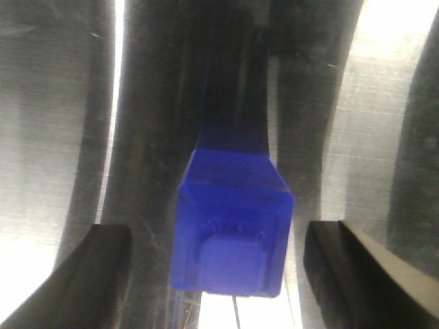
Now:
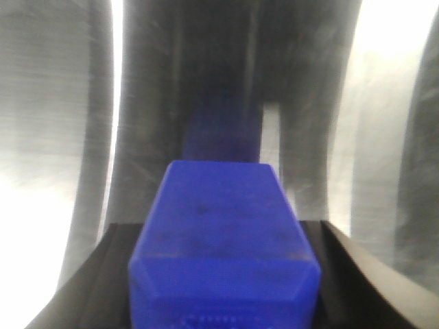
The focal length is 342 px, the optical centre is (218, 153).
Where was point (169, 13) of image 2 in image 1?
[190, 31]
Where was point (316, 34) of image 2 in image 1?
[311, 50]
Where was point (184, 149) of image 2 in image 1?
[199, 144]
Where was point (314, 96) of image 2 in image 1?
[309, 101]
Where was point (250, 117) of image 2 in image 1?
[255, 118]
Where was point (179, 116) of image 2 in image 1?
[195, 116]
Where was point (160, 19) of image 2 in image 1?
[183, 35]
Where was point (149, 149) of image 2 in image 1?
[168, 143]
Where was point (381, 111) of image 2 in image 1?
[365, 115]
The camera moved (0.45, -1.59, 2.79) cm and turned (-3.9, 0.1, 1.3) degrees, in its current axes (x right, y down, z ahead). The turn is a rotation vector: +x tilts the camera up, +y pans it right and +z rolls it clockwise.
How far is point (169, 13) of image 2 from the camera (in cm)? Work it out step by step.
Same point in image 1: (190, 31)
Lens distortion: small
Without the rotation = (190, 31) rotated by (3.9, -0.1, -1.3) degrees = (186, 5)
Parallax in x = 186 - 169 = 17 px
Pixels from centre = 186 - 218 = -32 px
Depth = (focal length * move right - pixels from centre * move ahead) / parallax = (342 * 0.45 - (-32) * 2.79) / 17 = (153.9 - (-89.28)) / 17 = 243.18 / 17 = 14.3 cm
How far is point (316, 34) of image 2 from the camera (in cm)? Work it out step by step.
Same point in image 1: (311, 50)
Lens distortion: small
Without the rotation = (311, 50) rotated by (3.9, -0.1, -1.3) degrees = (310, 22)
Parallax in y = 22 - 34 = -12 px
Pixels from centre = 22 - 153 = -131 px
Depth = (focal length * move down - pixels from centre * move ahead) / parallax = (342 * (-1.59) - (-131) * 2.79) / (-12) = (-543.78 - (-365.49)) / (-12) = -178.29 / (-12) = 14.9 cm
